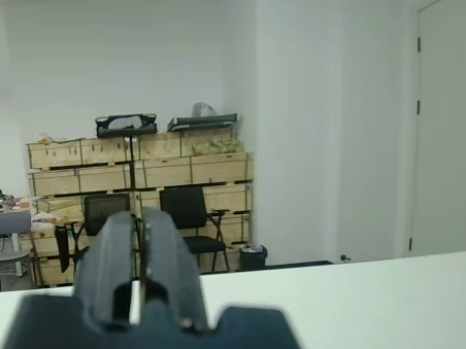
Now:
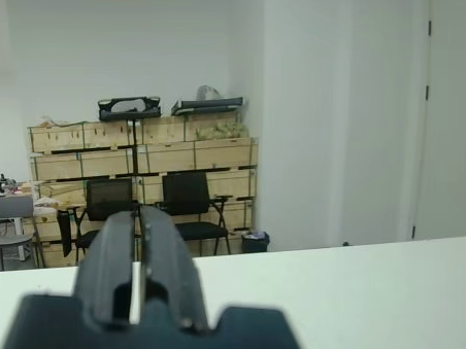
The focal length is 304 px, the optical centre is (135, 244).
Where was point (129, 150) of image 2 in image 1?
[126, 166]
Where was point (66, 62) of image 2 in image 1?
[64, 81]
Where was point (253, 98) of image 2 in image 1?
[246, 114]
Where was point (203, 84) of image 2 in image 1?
[198, 101]
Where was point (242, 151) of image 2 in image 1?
[238, 166]
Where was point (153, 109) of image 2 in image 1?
[149, 126]
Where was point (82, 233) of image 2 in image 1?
[80, 248]
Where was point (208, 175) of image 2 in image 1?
[205, 189]
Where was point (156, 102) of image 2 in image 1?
[152, 119]
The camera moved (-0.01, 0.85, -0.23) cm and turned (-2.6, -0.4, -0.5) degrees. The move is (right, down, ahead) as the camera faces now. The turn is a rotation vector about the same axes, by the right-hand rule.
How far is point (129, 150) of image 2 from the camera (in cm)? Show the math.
Same point in image 1: (126, 166)
Lens distortion: small
With the camera's turn undone = (126, 166) rotated by (2.6, 0.4, 0.5) degrees = (129, 151)
Shift in y = 151 - 150 = 1 px, too small to triangulate
Depth ≈ 267.7 cm
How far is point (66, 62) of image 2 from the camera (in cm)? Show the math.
Same point in image 1: (64, 81)
Lens distortion: small
With the camera's turn undone = (64, 81) rotated by (2.6, 0.4, 0.5) degrees = (66, 62)
Shift in x = 66 - 66 = 0 px, too small to triangulate
Depth ≈ 279.5 cm
